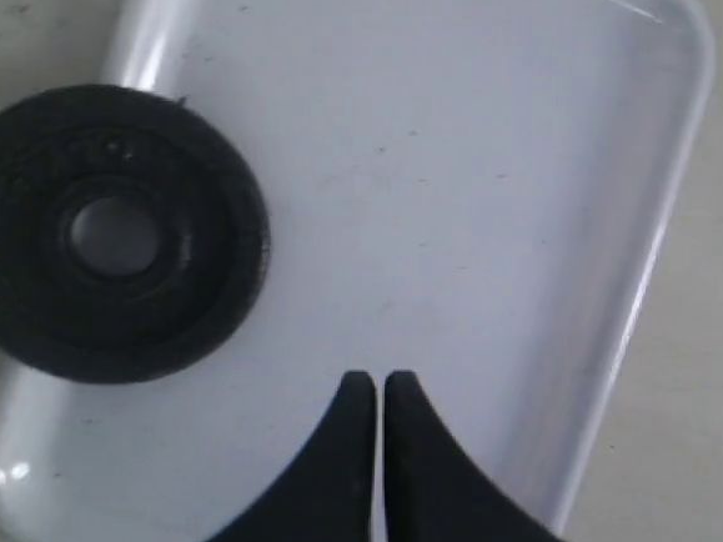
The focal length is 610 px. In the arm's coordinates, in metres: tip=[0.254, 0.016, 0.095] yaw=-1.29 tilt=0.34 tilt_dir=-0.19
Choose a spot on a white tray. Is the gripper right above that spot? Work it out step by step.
White tray: at (465, 145)
Where the gripper would land: (335, 321)
Gap right in the image ≈ 0.047 m
Gap up in the image ≈ 0.066 m
Image right, in the arm's axes = (cos(yaw), sin(yaw)) = (cos(-1.29), sin(-1.29)) = (0.277, -0.961)
Image up, in the arm's axes = (-sin(yaw), cos(yaw)) = (0.961, 0.277)
Move = gap right × image right + gap up × image up = 0.047 × (0.277, -0.961) + 0.066 × (0.961, 0.277) = (0.076, -0.027) m
Goal = tip + move = (0.254, 0.016) + (0.076, -0.027) = (0.330, -0.011) m
Distance to move = √(0.076² + (-0.027)²) = 0.081 m
Lined up (within 0.02 m)? 0.081 ≥ 0.02, so no
